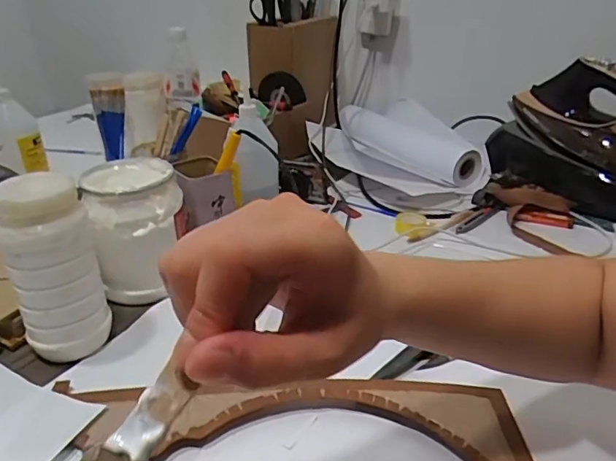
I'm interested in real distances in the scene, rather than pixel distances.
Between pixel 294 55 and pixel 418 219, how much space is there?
0.477 m

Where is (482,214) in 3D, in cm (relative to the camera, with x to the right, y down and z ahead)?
(27.1, -2.4, 78.9)

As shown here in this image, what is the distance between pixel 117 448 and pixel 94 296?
14.81 inches

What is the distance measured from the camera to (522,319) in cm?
31.9

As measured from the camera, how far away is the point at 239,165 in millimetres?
737

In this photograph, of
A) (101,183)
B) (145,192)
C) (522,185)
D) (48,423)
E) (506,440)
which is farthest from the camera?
(522,185)

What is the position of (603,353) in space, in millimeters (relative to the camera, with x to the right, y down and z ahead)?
(200, 83, 342)

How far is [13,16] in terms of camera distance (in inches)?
69.11

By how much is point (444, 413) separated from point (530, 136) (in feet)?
2.089

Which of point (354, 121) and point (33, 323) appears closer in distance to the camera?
point (33, 323)

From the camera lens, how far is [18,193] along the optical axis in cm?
44.7

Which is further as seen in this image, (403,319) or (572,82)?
(572,82)

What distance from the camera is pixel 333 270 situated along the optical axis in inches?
7.65

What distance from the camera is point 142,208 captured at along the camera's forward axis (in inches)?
21.98

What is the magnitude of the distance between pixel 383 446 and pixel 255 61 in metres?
0.885

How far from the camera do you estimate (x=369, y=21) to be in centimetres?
124.5

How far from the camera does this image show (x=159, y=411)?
7.06 inches

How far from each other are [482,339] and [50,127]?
4.781ft

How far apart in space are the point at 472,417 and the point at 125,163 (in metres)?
0.485

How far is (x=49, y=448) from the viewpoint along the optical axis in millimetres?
434

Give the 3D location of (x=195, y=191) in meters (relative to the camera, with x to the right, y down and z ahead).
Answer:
(-0.146, -0.051, 0.662)

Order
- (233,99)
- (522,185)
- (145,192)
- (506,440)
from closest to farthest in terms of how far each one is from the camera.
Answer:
(506,440) < (145,192) < (522,185) < (233,99)

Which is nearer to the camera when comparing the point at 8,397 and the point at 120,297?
the point at 8,397
